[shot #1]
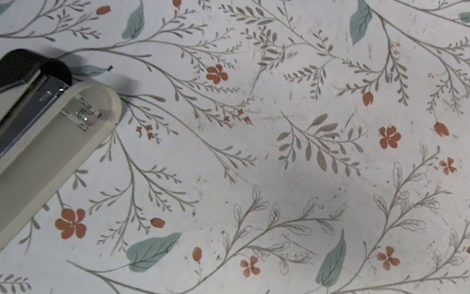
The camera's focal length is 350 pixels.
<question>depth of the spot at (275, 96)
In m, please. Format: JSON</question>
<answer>{"estimate_m": 0.257}</answer>
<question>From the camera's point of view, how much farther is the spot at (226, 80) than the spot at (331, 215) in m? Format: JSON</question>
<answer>{"estimate_m": 0.047}</answer>
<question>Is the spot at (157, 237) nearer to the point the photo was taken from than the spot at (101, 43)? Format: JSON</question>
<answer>{"estimate": true}</answer>
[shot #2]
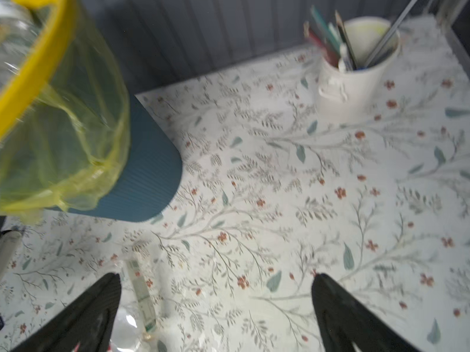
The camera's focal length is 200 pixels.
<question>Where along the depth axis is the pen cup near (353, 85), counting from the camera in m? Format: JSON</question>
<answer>{"estimate_m": 0.294}</answer>
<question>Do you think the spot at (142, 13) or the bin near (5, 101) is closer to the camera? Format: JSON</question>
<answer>{"estimate": "bin near (5, 101)"}</answer>
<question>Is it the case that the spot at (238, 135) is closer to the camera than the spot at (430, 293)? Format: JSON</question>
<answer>{"estimate": false}</answer>
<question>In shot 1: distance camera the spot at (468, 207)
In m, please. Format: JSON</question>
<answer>{"estimate_m": 0.204}</answer>
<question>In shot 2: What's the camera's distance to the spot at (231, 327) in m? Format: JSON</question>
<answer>{"estimate_m": 0.308}</answer>
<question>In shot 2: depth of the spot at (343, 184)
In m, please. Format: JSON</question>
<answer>{"estimate_m": 0.341}</answer>
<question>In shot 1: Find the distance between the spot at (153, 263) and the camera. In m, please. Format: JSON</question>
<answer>{"estimate_m": 0.228}</answer>
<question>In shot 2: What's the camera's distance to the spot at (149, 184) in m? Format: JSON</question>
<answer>{"estimate_m": 0.328}</answer>
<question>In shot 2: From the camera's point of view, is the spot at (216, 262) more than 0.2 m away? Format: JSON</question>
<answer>{"estimate": true}</answer>
